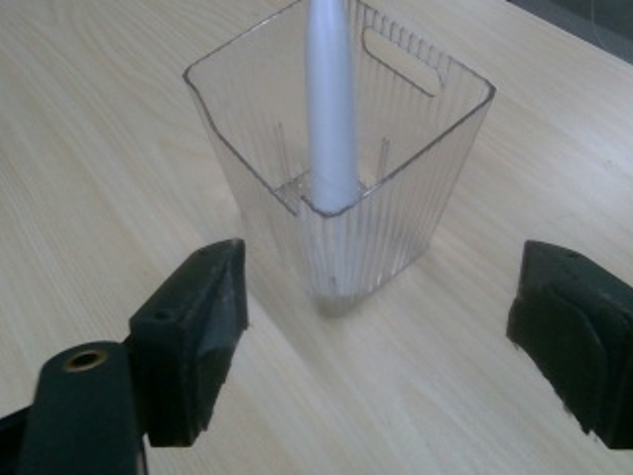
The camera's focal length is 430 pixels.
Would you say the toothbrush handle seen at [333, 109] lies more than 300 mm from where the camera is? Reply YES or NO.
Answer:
NO
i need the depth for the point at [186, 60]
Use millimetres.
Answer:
375 mm
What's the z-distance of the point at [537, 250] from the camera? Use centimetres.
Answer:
9.1 cm
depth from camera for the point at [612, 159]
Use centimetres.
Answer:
29.4 cm
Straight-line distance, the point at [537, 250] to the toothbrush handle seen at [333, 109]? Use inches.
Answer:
5.0 in
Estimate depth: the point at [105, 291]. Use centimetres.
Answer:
25.8 cm
